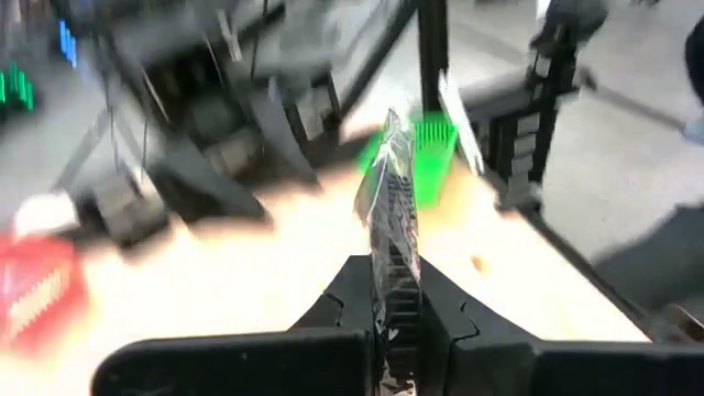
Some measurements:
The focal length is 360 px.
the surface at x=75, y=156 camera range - 2.81 meters
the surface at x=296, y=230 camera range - 0.49 meters
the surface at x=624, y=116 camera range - 2.01 meters
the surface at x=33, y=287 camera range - 0.43 meters
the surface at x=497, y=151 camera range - 0.64 meters
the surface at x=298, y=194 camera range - 0.55 meters
